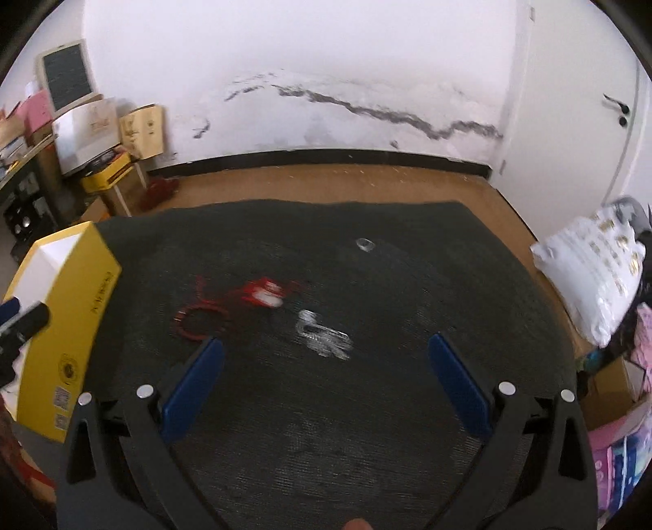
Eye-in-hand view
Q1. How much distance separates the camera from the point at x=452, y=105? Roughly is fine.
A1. Around 1.2 metres.

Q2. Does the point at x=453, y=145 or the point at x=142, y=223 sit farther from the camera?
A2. The point at x=453, y=145.

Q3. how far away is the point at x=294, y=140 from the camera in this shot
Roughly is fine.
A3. Around 1.4 metres.

